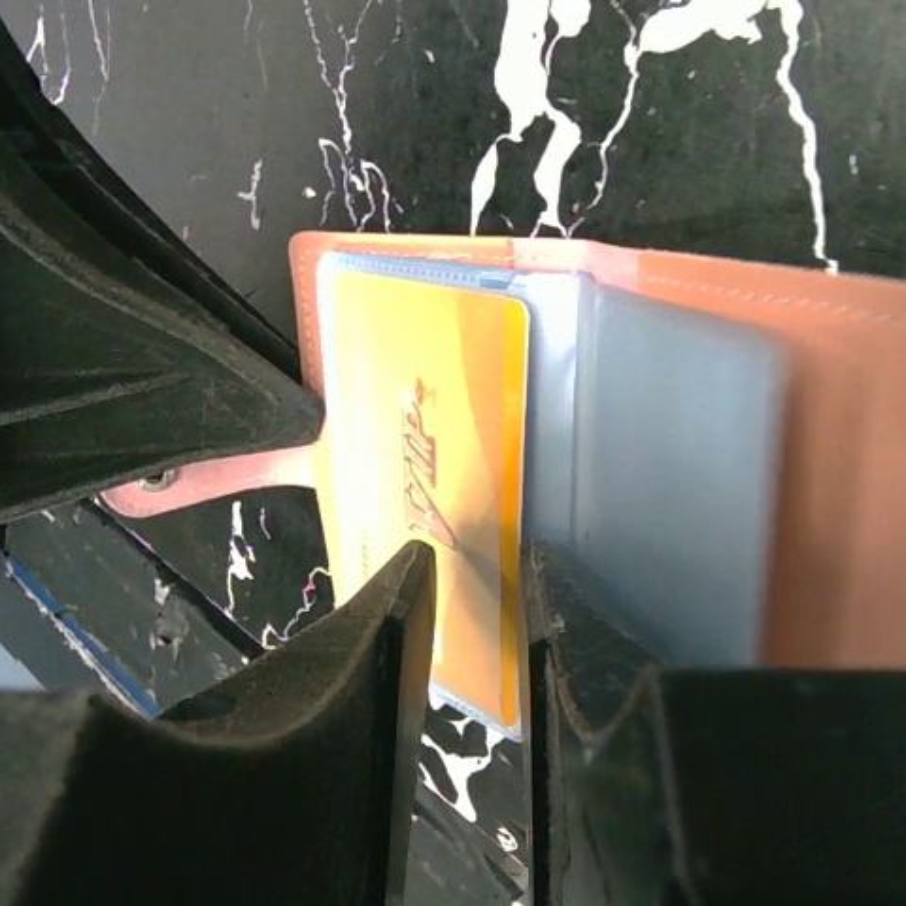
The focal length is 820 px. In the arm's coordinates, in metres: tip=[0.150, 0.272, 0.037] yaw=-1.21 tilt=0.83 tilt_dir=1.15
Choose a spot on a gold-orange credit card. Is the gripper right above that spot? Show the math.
Gold-orange credit card: at (431, 435)
Where the gripper would land: (503, 541)
Gap right in the image ≈ -0.017 m
Gap up in the image ≈ 0.018 m
Image right, in the arm's axes = (cos(yaw), sin(yaw)) = (cos(-1.21), sin(-1.21)) = (0.353, -0.936)
Image up, in the arm's axes = (-sin(yaw), cos(yaw)) = (0.936, 0.353)
Move = gap right × image right + gap up × image up = -0.017 × (0.353, -0.936) + 0.018 × (0.936, 0.353) = (0.011, 0.022) m
Goal = tip + move = (0.150, 0.272) + (0.011, 0.022) = (0.161, 0.294) m
Length of the move = √(0.011² + 0.022²) = 0.025 m
Lined up (within 0.02 m)? 0.025 ≥ 0.02, so no
